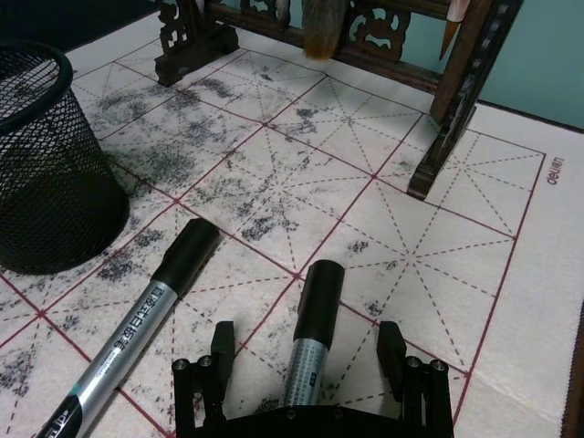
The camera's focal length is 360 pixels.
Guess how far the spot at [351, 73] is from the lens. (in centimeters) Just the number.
34.6

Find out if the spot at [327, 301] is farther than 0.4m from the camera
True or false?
False

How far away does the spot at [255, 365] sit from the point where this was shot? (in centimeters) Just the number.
17.4

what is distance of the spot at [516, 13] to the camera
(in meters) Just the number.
0.187

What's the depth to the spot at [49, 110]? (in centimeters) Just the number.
15.5

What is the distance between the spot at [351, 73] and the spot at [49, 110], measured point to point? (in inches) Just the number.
10.6

